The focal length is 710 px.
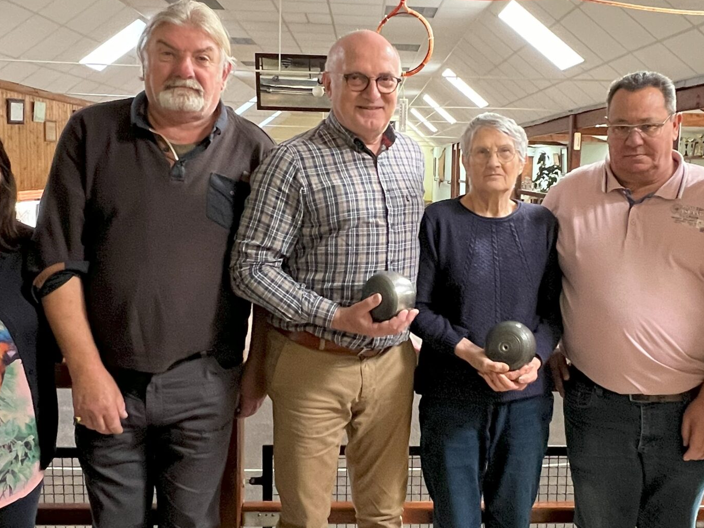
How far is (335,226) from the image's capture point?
5.55ft

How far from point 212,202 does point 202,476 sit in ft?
2.15

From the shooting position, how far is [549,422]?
177 cm

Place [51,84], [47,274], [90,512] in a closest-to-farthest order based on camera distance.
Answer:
1. [47,274]
2. [90,512]
3. [51,84]

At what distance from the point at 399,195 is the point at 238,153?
40cm

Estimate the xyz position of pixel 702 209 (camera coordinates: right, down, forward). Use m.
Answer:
(0.86, -0.13, 1.66)

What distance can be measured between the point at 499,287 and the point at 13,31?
7870 millimetres

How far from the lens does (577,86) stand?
913cm

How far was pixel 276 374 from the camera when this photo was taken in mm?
1773

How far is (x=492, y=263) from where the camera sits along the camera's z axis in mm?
1729

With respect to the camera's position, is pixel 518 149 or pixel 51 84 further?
pixel 51 84

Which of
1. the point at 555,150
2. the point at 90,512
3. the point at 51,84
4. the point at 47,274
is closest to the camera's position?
the point at 47,274

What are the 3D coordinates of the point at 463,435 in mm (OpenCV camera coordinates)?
(280, 423, 1745)

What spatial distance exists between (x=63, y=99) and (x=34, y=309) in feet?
36.6

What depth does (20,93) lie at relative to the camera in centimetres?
1042

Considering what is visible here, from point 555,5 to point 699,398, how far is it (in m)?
6.38

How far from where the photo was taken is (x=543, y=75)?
9.43 metres

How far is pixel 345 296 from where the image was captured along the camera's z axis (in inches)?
67.3

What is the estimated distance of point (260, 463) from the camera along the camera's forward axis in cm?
490

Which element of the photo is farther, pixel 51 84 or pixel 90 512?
pixel 51 84

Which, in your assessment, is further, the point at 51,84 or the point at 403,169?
the point at 51,84

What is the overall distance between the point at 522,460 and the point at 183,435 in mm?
825

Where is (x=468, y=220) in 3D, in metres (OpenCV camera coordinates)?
(0.30, -0.11, 1.76)
